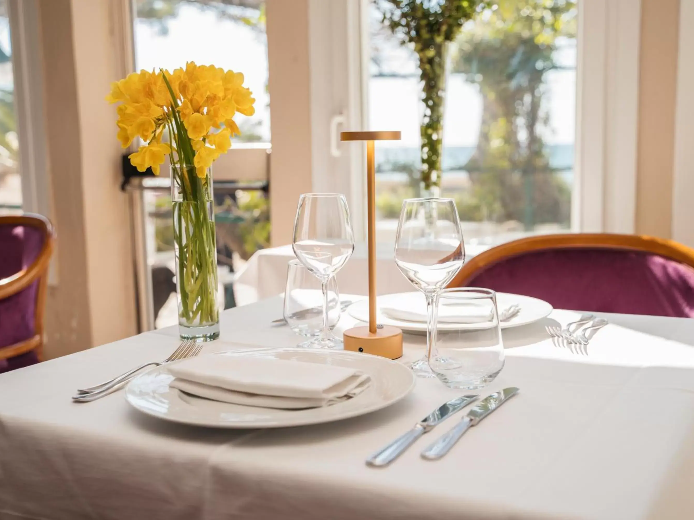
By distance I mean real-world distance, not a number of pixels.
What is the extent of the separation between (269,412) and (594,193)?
1.80 meters

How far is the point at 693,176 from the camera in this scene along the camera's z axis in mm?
2049

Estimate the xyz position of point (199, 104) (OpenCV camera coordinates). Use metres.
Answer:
(-0.19, -0.20, 0.96)

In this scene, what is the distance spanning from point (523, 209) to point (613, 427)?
6.11 feet

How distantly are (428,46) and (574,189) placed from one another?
0.65 m

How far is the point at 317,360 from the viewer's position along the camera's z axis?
862 mm

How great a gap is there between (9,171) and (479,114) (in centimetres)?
219

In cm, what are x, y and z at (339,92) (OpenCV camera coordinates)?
(-3, -61, 269)

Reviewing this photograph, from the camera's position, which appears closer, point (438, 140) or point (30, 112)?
point (438, 140)

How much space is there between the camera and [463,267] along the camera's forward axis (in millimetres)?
1560

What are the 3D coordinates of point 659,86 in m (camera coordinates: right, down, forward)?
(0.88, -0.49, 2.10)

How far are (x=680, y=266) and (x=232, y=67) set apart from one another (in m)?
2.04

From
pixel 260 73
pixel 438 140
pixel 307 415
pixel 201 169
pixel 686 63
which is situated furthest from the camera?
pixel 260 73

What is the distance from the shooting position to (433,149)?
2.41 metres

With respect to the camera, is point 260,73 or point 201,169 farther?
point 260,73

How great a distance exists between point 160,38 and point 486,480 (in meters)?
2.87

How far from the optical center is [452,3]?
92.0 inches

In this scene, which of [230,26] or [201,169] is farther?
[230,26]

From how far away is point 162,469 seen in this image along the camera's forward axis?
66 cm

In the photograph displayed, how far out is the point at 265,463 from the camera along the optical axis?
62 centimetres

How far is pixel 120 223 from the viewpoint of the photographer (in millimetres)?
3190

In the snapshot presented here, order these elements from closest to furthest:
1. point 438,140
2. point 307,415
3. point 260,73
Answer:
point 307,415
point 438,140
point 260,73

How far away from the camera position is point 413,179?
2.65m
